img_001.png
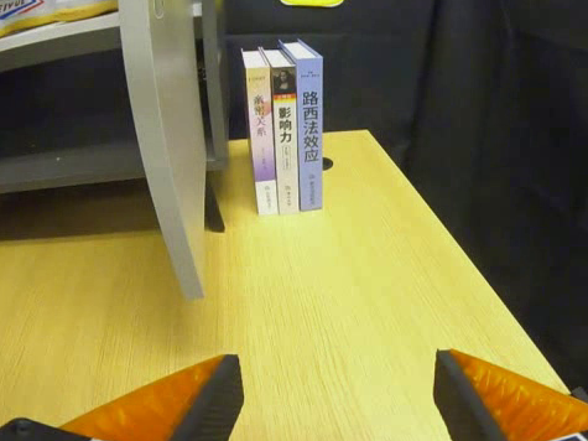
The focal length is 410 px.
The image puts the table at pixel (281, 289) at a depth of 458 mm.
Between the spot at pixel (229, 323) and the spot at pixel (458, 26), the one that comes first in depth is the spot at pixel (229, 323).
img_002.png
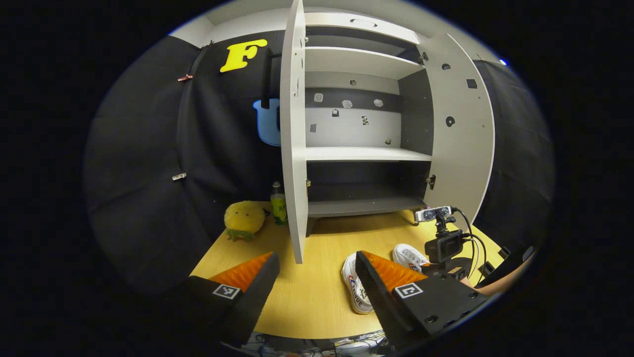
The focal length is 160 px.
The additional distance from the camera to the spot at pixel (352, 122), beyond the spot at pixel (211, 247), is 253 mm.
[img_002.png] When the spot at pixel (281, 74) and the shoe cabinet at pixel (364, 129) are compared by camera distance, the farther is the shoe cabinet at pixel (364, 129).
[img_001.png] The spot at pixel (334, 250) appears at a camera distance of 512 mm.
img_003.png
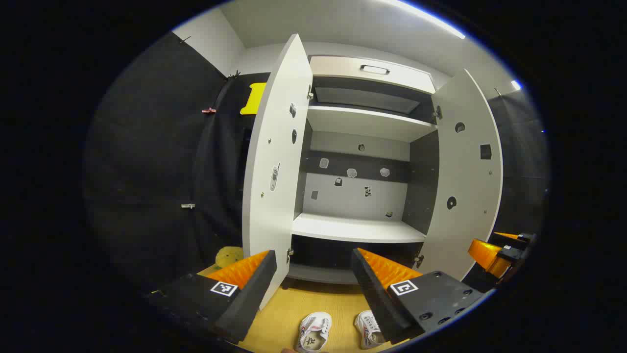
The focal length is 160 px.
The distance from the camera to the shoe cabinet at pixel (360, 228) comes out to 515 mm.
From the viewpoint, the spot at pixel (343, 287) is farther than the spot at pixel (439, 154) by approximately 107 mm.
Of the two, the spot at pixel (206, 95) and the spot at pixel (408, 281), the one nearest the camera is the spot at pixel (408, 281).
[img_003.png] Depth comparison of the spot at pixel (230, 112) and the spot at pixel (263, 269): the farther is the spot at pixel (230, 112).
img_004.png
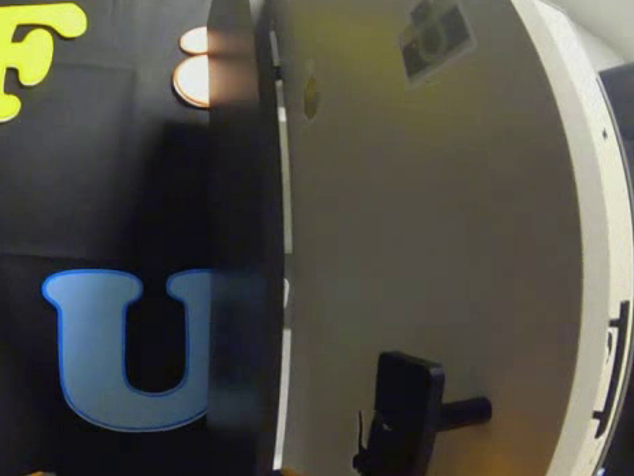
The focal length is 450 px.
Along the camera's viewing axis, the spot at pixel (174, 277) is 655 mm out.
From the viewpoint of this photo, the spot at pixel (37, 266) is 553 mm away.
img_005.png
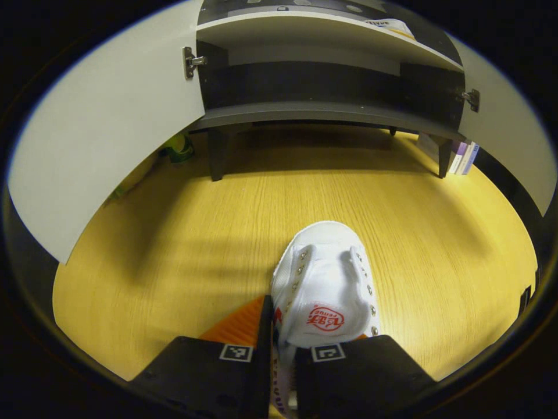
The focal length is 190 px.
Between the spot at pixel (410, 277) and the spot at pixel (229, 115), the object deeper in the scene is the spot at pixel (229, 115).
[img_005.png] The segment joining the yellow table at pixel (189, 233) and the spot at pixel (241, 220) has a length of 72 mm.
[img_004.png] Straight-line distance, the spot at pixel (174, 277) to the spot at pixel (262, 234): 363 mm.
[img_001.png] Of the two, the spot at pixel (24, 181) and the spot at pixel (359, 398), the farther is the spot at pixel (24, 181).
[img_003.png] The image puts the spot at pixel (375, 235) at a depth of 439 mm.
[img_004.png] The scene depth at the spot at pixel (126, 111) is 665 mm.
